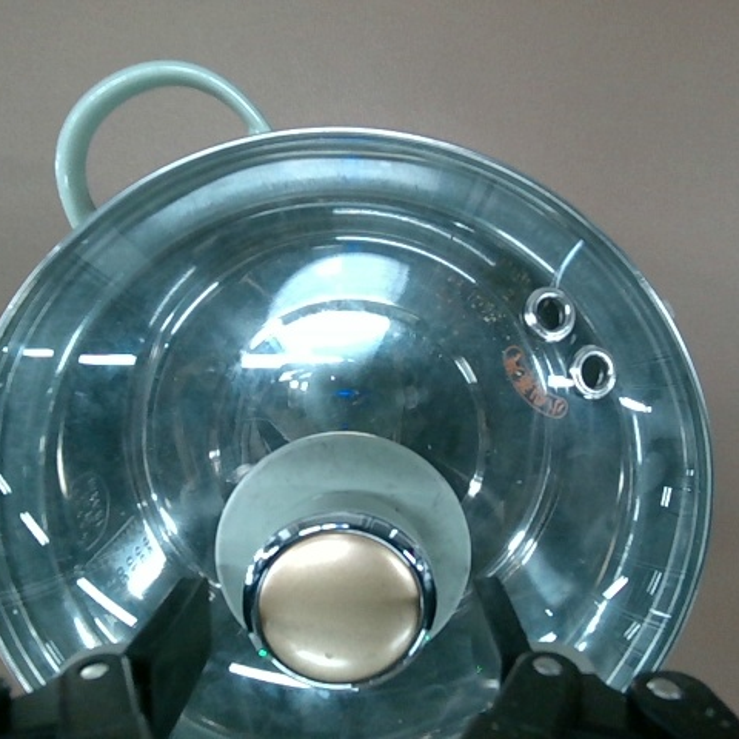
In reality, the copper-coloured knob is 4.0 centimeters wide.
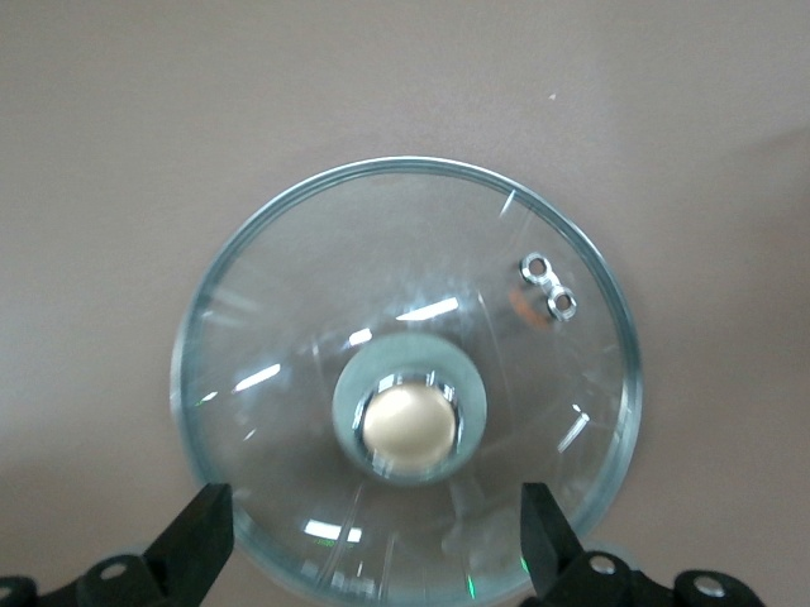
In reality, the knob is 3.9 centimeters wide.
